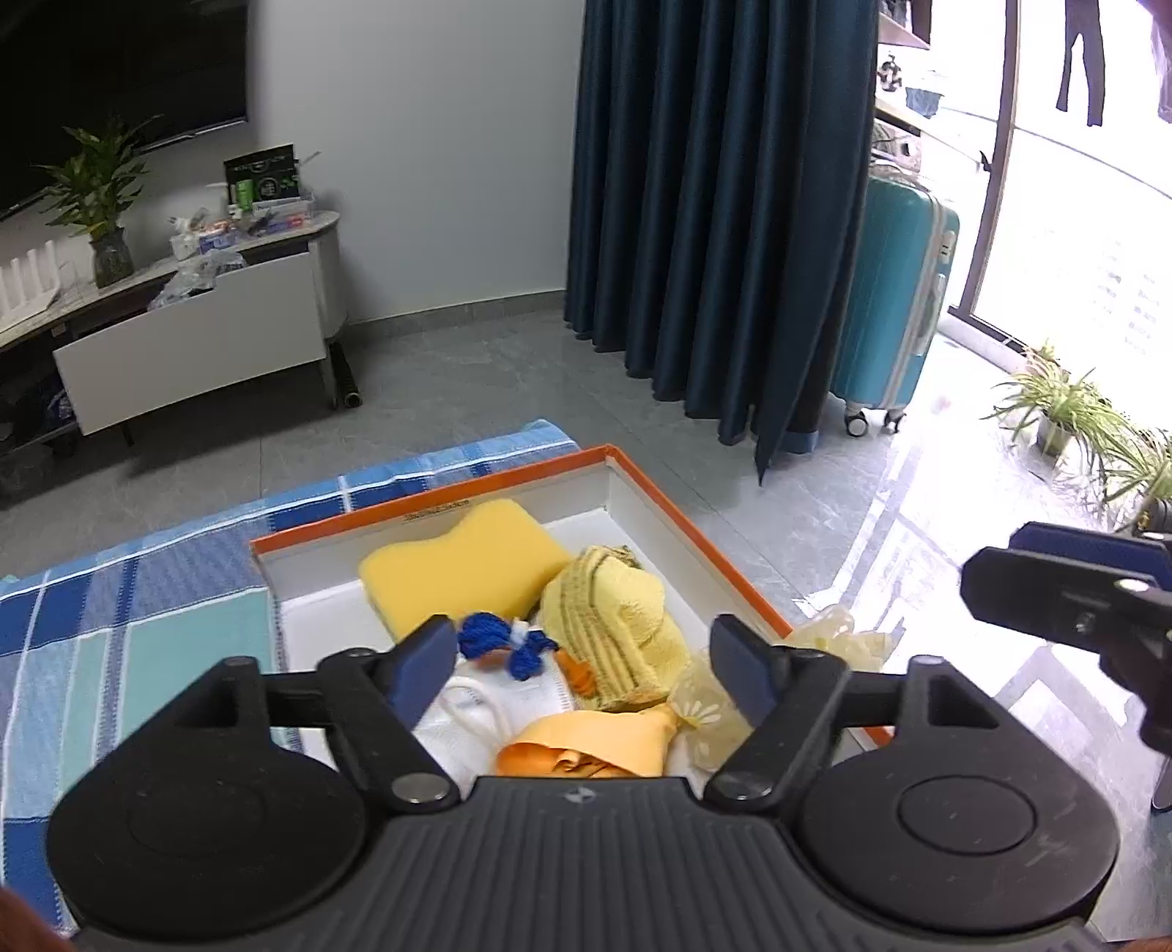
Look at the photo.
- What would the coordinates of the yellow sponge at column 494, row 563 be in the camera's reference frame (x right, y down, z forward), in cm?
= [-4.7, 3.2, 28.1]
